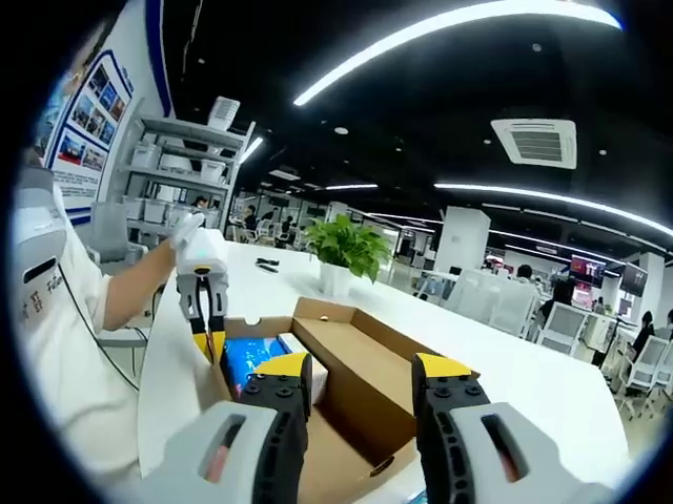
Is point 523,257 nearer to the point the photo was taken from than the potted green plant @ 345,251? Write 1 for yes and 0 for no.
0
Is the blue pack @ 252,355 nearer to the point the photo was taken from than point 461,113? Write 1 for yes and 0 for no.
1
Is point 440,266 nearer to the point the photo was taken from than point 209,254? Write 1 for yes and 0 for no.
0
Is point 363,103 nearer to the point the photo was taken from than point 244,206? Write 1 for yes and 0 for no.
1
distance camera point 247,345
Close to 0.29 m.
